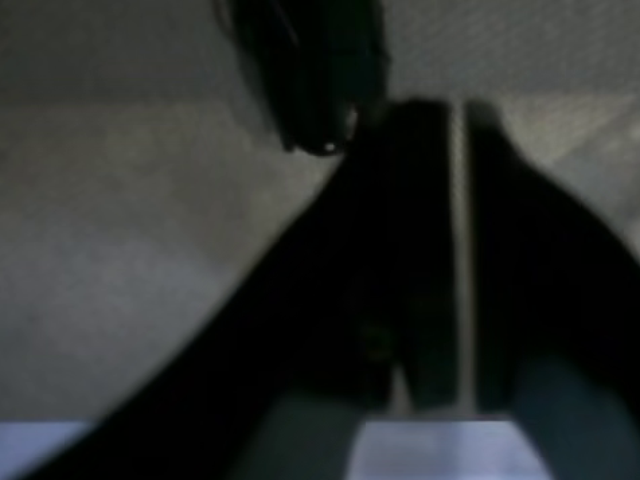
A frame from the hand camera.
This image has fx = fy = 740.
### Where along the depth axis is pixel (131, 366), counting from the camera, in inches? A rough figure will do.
43 inches

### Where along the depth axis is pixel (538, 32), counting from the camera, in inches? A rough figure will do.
25 inches

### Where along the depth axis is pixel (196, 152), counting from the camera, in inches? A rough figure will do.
31 inches

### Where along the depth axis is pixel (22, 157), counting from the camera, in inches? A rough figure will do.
32 inches

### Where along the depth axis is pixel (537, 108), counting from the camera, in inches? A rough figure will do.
28 inches

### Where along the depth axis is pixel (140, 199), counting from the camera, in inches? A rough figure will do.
33 inches

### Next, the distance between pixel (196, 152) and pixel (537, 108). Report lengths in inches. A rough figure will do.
14 inches

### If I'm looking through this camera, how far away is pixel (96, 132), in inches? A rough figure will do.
31 inches

